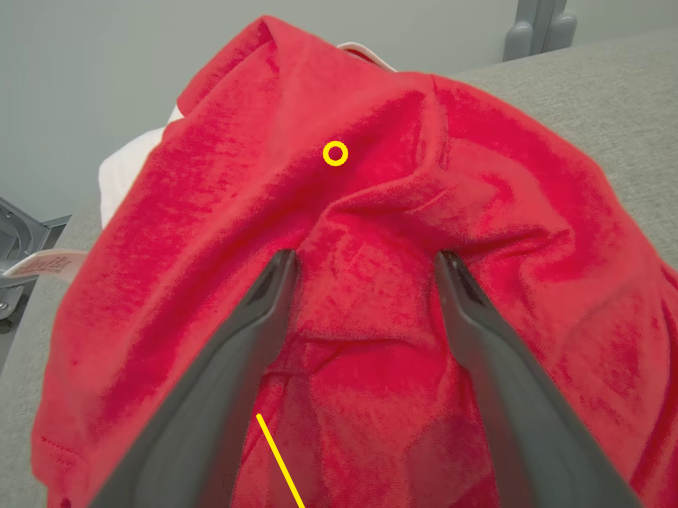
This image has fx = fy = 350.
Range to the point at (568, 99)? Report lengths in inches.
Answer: 8.0
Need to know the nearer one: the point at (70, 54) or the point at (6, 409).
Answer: point at (6, 409)
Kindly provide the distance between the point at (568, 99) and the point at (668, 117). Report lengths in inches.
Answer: 2.1
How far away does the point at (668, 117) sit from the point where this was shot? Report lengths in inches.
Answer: 6.9
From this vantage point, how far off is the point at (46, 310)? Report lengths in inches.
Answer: 9.4
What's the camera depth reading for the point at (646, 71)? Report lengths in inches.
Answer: 7.9
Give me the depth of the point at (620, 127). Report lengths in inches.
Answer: 7.1
